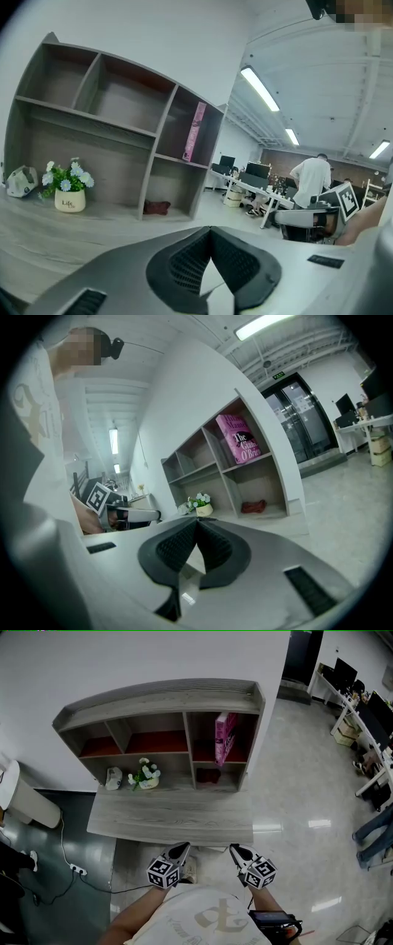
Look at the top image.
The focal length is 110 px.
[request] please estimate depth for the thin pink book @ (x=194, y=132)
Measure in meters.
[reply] Looks like 0.438 m.
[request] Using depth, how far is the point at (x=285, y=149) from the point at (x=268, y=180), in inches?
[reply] 139.6 in or so.
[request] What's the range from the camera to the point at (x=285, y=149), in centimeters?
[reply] Approximately 435.2 cm.
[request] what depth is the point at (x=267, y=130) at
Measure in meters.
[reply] Roughly 3.772 m.
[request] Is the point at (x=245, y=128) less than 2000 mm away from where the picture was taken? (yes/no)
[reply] No
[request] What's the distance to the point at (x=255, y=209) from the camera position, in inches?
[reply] 99.7 in or so.
